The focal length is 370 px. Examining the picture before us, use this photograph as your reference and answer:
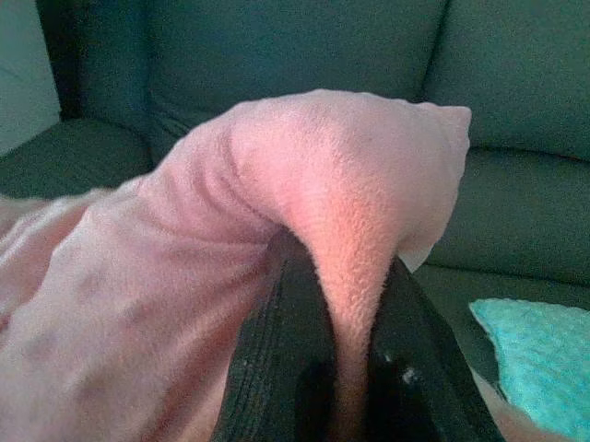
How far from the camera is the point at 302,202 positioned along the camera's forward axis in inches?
3.13

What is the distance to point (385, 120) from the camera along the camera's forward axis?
3.34 inches

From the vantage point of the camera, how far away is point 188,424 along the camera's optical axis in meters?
0.079

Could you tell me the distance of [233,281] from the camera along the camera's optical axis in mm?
102

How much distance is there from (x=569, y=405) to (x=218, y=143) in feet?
1.825

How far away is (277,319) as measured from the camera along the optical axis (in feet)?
0.205

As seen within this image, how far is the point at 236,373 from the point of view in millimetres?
60

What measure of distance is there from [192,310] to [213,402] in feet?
0.082

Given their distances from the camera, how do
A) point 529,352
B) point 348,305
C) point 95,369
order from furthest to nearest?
point 529,352 > point 95,369 > point 348,305

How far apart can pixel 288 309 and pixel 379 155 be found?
3.7 centimetres

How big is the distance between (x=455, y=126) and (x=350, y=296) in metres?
0.081

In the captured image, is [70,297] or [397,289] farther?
[70,297]

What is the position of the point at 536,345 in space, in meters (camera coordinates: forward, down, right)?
(0.516, 0.180, 0.343)

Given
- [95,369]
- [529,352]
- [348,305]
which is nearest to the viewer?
[348,305]

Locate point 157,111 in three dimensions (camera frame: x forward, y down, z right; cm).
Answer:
(74.9, -21.8, -28.2)

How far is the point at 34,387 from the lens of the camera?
88 millimetres

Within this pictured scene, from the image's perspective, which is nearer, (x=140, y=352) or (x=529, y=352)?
(x=140, y=352)

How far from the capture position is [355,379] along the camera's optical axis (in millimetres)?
63

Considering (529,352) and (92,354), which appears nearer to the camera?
(92,354)

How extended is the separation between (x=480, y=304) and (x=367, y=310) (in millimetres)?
653

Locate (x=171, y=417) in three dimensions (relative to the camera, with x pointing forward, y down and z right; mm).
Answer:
(81, 44, -27)

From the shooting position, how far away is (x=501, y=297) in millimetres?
720
